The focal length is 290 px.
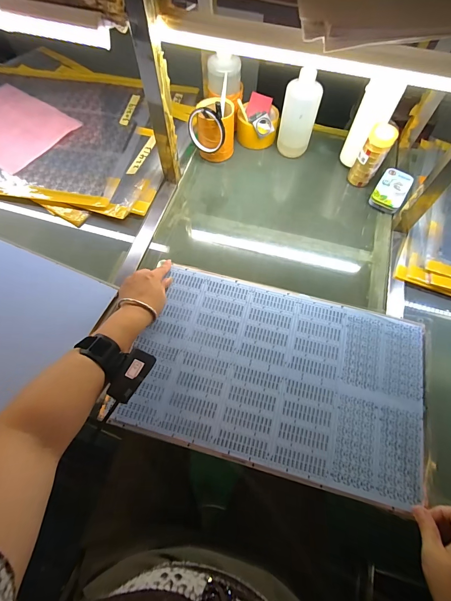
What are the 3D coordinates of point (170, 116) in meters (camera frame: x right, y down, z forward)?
(-0.100, -0.332, 0.530)

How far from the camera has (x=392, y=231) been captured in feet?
2.02

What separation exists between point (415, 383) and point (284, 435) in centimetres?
22.9

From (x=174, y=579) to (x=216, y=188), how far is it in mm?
666

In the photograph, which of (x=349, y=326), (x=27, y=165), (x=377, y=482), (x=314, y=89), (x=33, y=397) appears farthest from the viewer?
(x=27, y=165)

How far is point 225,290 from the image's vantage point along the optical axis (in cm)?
54.8

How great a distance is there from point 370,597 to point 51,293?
1200 mm

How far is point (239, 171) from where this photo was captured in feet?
2.51

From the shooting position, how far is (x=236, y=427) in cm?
45.2

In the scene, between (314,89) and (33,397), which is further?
(314,89)

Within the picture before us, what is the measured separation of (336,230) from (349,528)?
879 mm

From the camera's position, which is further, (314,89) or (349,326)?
(314,89)

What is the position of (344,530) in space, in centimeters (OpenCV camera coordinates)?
(35.6, 68.8, 88.0)

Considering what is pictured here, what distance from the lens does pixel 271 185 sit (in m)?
0.77

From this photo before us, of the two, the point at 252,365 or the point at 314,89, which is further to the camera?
the point at 314,89

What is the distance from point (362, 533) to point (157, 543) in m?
0.68

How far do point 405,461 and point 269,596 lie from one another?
265mm

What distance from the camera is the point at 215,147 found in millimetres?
642

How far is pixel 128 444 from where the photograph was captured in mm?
556

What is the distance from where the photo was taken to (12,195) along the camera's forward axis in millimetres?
626

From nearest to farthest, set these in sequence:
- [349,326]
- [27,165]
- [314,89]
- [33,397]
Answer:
1. [33,397]
2. [349,326]
3. [314,89]
4. [27,165]

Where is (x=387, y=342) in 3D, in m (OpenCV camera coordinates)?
(0.278, 0.072, 0.504)

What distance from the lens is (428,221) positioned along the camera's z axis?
617mm
